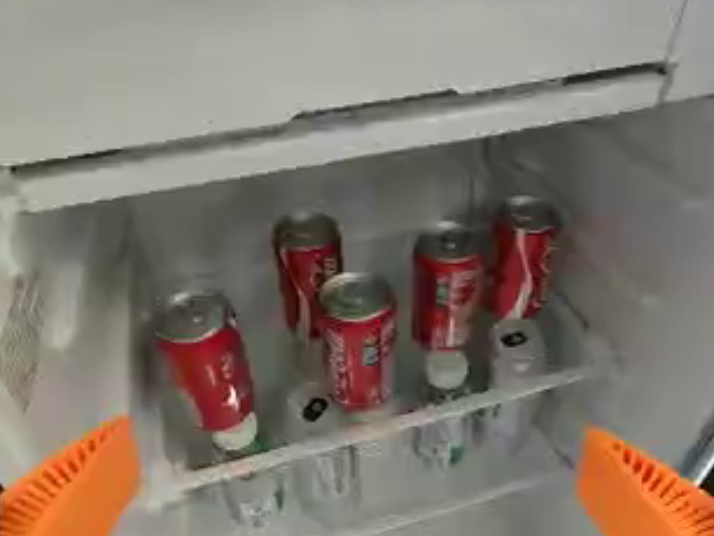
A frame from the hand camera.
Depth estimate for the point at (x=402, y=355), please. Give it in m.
0.534 m
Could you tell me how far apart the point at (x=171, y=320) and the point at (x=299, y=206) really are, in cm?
24.8 cm
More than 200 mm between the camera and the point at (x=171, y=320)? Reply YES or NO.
YES
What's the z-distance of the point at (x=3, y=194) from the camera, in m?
0.252 m
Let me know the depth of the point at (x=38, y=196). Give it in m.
0.257 m
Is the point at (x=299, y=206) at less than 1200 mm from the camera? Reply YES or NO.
YES
